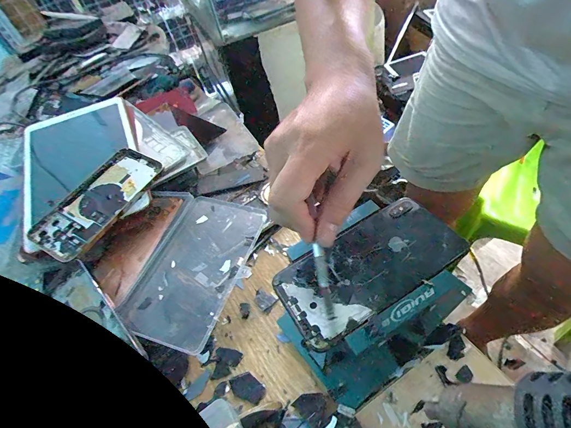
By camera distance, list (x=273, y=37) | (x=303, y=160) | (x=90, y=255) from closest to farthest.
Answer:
(x=303, y=160), (x=90, y=255), (x=273, y=37)

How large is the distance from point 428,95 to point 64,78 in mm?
840

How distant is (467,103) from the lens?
45.9cm

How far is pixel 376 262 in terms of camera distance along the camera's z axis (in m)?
0.26

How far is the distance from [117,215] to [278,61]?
0.65m

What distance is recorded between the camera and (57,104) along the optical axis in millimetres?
576

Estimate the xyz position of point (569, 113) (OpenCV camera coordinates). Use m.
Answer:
(0.334, -0.118, 0.368)

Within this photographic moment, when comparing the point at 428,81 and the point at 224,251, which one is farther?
the point at 428,81

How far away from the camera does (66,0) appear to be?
1.38 m

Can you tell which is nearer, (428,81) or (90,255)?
(90,255)

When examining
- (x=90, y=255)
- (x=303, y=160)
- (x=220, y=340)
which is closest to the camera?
(x=303, y=160)

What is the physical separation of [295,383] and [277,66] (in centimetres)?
79.0

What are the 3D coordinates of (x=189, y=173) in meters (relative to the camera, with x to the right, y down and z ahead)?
(-0.138, -0.058, 0.449)

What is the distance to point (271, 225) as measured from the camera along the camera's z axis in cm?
38.9

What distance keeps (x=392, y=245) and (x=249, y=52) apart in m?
0.74

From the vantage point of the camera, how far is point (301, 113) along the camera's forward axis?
0.23m

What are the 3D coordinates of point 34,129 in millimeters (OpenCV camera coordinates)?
(-386, -130, 481)

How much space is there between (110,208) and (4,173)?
0.29 m

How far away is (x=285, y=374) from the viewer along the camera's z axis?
0.930 ft

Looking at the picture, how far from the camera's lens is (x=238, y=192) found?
1.415 feet

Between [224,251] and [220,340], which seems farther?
[224,251]

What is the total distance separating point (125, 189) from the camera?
1.297 feet

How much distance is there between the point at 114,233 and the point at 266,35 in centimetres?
66.5
